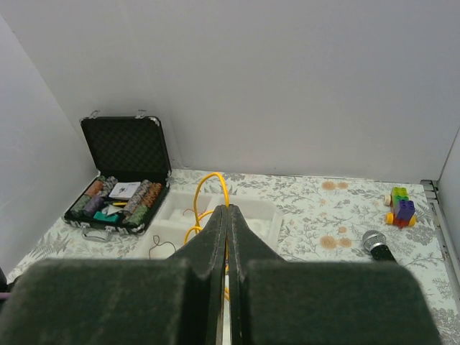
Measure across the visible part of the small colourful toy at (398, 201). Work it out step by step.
Physical size ≈ 10.6 cm
Edges: (397, 186), (401, 227)
Apparent size = √((401 − 397)² + (227 − 186)²) = 41 px
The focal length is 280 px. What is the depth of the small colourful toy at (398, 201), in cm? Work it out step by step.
Distance = focal length × physical size ÷ apparent size = 280 × 10.6 ÷ 41 = 72.4 cm
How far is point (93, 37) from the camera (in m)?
0.783
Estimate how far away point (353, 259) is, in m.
0.656
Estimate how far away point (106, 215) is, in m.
0.868
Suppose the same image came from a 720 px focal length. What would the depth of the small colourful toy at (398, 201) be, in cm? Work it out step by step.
Distance = focal length × physical size ÷ apparent size = 720 × 10.6 ÷ 41 = 186.1 cm
